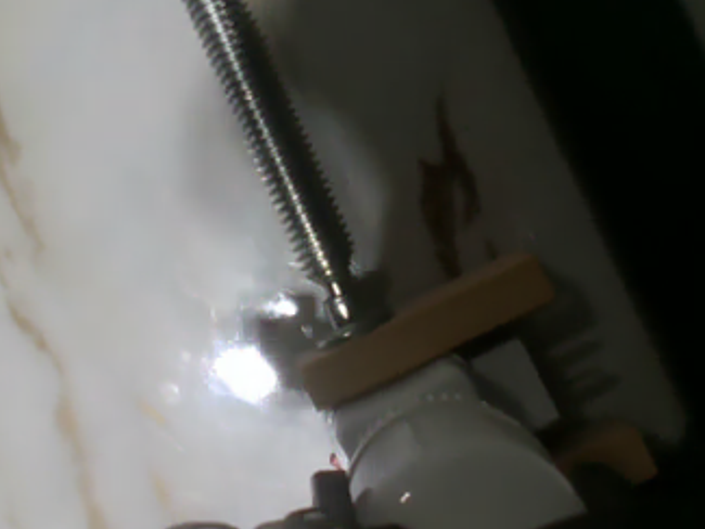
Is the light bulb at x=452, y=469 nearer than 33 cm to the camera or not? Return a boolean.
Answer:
True
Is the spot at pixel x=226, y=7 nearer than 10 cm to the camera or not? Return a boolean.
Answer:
False
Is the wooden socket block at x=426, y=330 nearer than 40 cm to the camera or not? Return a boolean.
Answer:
True
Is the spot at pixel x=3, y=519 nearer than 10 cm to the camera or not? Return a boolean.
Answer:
False
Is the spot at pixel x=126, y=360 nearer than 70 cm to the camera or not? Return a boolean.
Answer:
True
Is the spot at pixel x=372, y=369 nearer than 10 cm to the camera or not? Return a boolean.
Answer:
False
